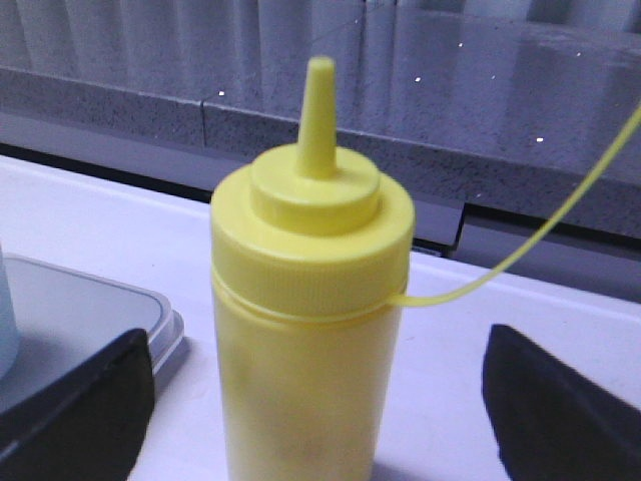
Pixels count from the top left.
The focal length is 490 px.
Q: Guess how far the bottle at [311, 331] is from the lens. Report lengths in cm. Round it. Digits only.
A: 13
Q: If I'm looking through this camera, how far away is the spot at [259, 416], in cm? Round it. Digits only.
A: 16
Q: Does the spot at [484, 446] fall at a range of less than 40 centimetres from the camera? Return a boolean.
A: True
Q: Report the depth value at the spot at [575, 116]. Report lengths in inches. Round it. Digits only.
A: 17
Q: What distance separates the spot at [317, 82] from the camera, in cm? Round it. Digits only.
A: 13
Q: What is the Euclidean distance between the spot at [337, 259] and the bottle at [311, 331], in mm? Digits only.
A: 23
